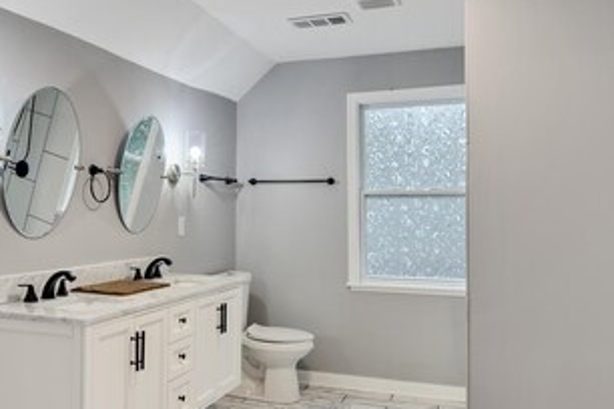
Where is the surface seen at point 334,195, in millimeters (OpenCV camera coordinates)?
(182, -59, 4637)

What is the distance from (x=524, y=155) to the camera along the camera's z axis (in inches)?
99.6

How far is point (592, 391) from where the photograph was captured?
243 centimetres

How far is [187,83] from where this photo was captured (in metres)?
4.09

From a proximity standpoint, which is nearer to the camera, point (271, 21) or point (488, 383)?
point (488, 383)

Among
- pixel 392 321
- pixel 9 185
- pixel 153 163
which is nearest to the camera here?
pixel 9 185

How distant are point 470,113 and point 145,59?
1.89 meters

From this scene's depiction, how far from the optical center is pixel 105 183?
10.4 feet

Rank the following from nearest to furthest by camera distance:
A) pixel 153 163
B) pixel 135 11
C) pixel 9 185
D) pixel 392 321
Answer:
pixel 9 185 < pixel 135 11 < pixel 153 163 < pixel 392 321

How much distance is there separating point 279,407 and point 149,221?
1548 millimetres

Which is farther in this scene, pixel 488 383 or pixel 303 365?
pixel 303 365

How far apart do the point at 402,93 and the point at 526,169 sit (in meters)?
2.08

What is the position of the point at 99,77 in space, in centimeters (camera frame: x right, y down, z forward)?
(-109, -66, 315)

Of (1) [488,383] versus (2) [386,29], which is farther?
(2) [386,29]

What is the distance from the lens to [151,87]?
3.66 meters

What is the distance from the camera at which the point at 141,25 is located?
10.6 feet

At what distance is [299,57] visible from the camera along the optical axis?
15.1 feet

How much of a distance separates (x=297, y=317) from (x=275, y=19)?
2.18m

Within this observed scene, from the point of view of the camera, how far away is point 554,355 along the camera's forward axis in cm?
247

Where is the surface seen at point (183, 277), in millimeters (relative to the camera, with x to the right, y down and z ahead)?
(-742, 438, 3587)

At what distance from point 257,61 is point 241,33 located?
55 centimetres

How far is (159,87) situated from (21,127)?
129cm

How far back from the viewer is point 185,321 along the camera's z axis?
9.71 ft
